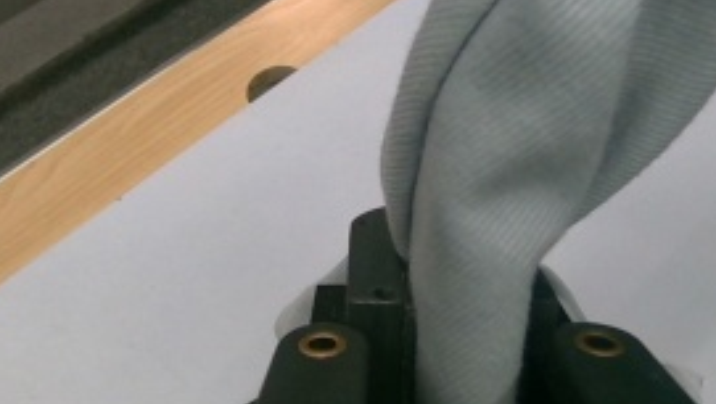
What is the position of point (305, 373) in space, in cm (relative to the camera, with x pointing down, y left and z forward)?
(2.1, 0.6, 6.8)

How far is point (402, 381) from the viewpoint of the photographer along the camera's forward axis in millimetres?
83

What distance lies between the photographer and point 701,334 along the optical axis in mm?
319

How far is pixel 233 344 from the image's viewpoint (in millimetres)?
340

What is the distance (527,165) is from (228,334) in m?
0.305

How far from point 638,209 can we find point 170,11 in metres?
1.312

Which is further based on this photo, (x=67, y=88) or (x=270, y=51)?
(x=67, y=88)

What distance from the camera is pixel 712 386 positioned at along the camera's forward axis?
0.304 meters

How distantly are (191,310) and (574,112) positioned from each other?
32.5 cm

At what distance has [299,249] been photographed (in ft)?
1.206

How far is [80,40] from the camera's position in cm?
135.7

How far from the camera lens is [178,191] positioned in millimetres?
397

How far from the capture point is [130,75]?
1.316 meters

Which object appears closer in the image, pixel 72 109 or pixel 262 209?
pixel 262 209

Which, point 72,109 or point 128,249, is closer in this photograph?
point 128,249

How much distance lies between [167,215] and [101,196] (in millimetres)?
73

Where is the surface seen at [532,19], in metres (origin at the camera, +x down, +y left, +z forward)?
(-0.019, -0.018, 0.060)

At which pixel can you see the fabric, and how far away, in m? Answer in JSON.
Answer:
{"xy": [542, 170], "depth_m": 0.067}
